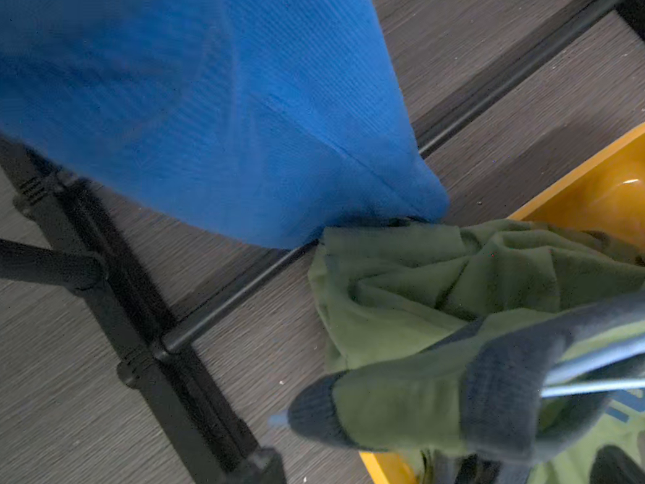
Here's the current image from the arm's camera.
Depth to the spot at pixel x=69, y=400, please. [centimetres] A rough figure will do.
39 centimetres
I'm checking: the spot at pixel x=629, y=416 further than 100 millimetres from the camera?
Yes
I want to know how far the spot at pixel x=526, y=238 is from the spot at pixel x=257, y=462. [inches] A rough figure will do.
9 inches
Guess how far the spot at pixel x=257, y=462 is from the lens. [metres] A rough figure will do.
0.10 metres
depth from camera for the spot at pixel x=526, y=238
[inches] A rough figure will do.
10 inches
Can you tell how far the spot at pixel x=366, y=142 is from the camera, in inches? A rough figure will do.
7 inches
